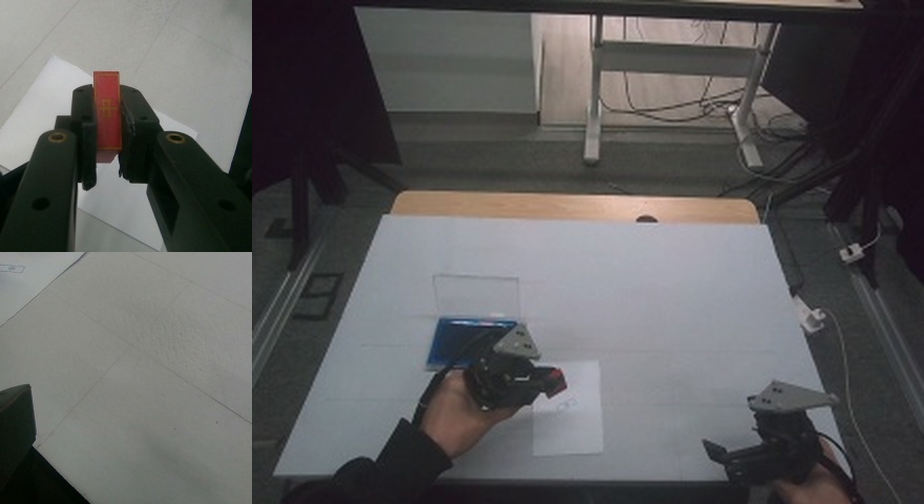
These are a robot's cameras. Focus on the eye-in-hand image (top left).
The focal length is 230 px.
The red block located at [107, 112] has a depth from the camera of 0.104 m.
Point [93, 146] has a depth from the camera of 0.087 m.
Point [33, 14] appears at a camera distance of 0.214 m.
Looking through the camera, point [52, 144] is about 0.073 m away.
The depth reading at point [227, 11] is 0.289 m.
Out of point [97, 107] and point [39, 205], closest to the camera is point [39, 205].
